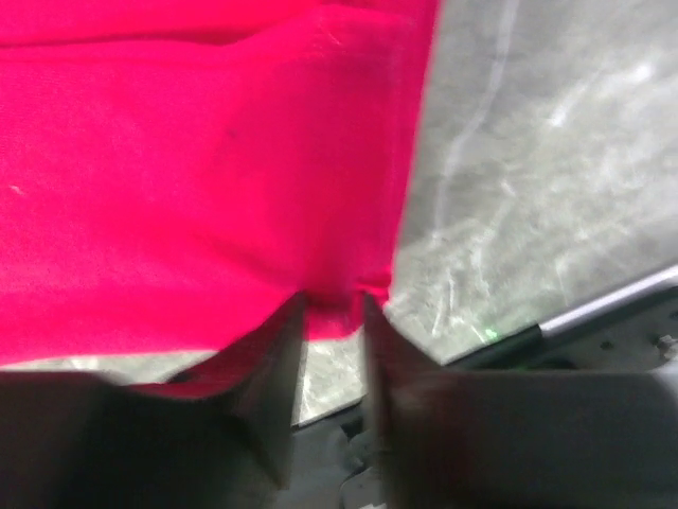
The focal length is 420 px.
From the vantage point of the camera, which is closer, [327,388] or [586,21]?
[586,21]

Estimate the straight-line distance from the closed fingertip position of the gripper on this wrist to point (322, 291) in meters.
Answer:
0.010

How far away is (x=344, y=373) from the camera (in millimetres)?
204

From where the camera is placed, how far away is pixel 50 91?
0.107 m

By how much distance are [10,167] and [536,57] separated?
6.30 inches

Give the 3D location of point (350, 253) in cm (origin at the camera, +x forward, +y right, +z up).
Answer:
(15.1, 0.1, -0.1)

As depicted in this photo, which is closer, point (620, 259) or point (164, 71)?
point (164, 71)

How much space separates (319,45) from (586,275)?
0.168m

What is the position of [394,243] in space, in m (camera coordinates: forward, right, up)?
(0.156, 0.018, 0.003)

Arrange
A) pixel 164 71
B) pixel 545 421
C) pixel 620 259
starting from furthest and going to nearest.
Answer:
pixel 620 259 > pixel 164 71 > pixel 545 421

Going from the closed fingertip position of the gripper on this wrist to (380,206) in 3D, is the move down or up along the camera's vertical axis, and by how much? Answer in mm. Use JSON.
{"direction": "up", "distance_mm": 34}

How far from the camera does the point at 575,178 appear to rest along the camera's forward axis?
0.163 meters

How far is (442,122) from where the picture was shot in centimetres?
13.6

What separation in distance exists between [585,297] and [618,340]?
1.60 inches

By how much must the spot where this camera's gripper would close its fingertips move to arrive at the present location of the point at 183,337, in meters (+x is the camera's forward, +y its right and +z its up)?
(0.008, -0.057, -0.014)

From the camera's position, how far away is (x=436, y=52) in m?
0.122

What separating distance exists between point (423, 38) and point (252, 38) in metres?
0.047

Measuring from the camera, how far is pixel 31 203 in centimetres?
12.3

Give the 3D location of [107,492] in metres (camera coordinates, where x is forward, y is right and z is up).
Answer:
(0.037, -0.021, -0.021)

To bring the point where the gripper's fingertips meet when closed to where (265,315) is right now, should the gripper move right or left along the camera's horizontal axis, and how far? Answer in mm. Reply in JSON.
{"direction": "left", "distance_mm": 26}

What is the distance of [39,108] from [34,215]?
0.112 ft

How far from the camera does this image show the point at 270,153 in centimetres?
12.6

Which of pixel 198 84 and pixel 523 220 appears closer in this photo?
pixel 198 84

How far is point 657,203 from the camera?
183 millimetres

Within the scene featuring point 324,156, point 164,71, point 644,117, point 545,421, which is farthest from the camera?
point 644,117

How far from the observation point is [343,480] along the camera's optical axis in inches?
10.39

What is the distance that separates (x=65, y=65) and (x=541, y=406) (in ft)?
0.418
